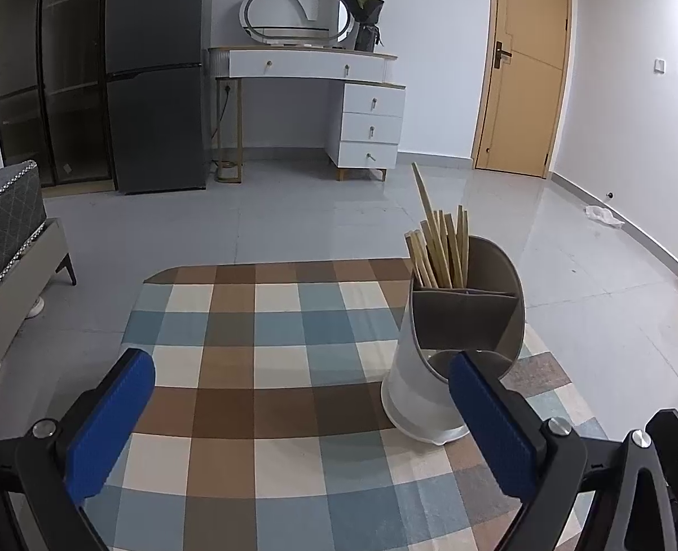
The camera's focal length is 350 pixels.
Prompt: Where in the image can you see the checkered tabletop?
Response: (278, 426)

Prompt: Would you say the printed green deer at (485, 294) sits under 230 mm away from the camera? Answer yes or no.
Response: No printed green deer in view, so I can't say.

